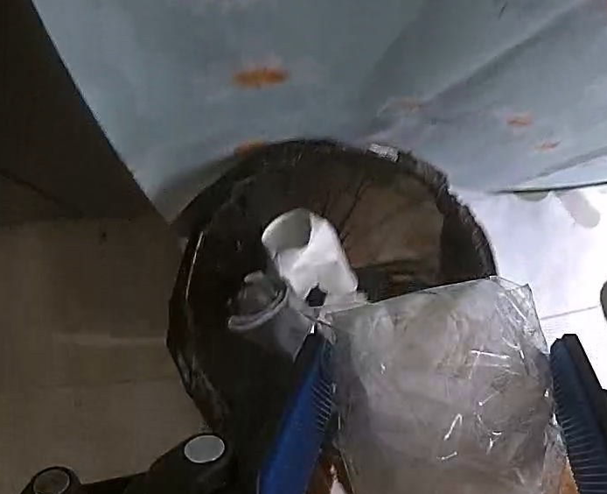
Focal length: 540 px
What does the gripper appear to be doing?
Throwing away trash

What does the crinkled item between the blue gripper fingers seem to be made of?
It seems to be made of clear plastic.

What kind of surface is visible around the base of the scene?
A light tiled floor

How far off is the surface at <317, 44> from the surface at <526, 368>? [mm] Roughly is fine.
141 mm

Which is closer to where the photo was taken from, the round black wicker waste basket at <199, 328> or the surface at <366, 201>?
the round black wicker waste basket at <199, 328>

How far would I have to move to get from the round black wicker waste basket at <199, 328> to the surface at <551, 102> in a straight line? [mm] Roughly is fine.
281 mm

Say which is more distant from the camera: the surface at <93, 299> or the surface at <551, 102>.
the surface at <93, 299>

